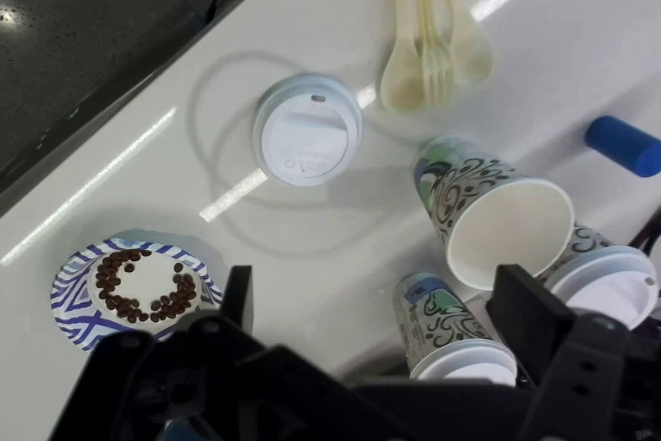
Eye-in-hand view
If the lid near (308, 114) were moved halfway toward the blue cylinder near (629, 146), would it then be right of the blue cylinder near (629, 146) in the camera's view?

No.

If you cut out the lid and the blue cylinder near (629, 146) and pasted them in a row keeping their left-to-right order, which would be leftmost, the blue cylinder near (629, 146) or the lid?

The lid.

